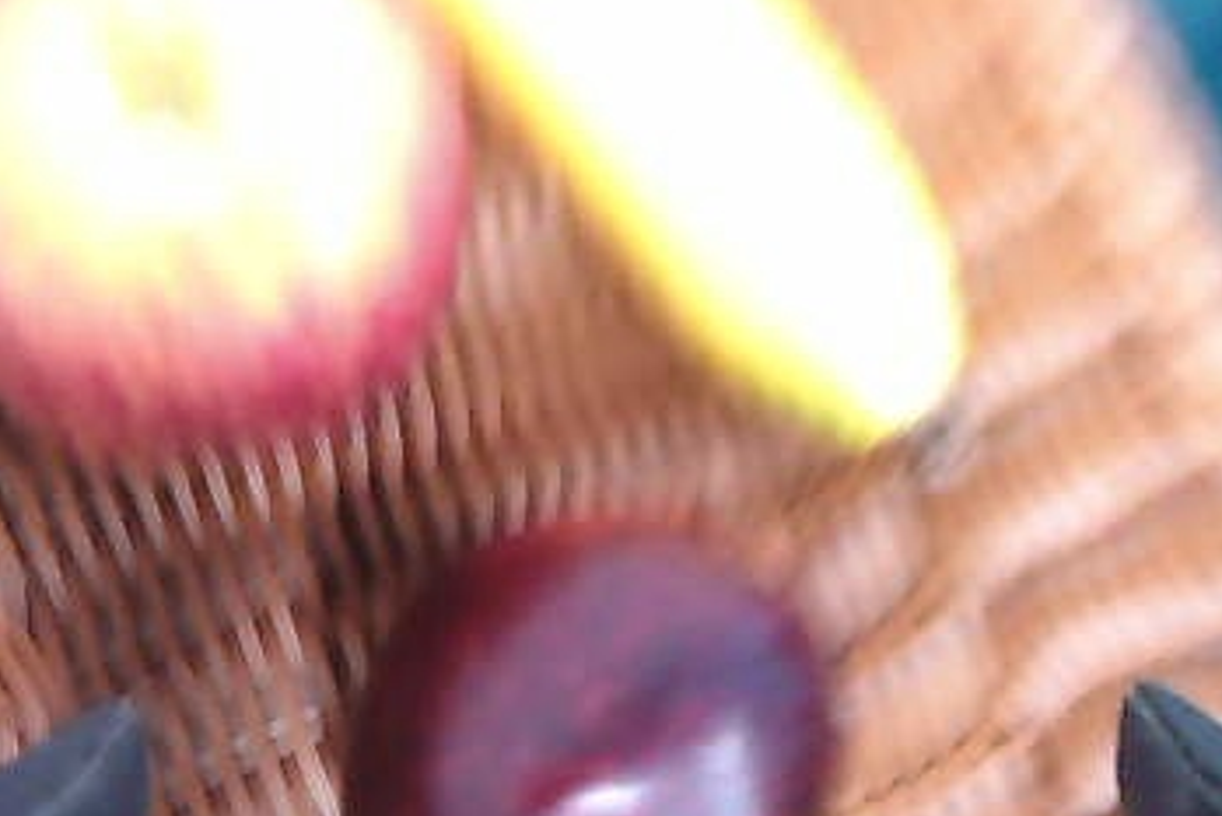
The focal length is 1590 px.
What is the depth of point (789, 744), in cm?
18.7
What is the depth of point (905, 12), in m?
0.232
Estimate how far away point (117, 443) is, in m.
0.193
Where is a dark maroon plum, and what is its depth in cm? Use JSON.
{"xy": [593, 730], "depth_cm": 18.0}
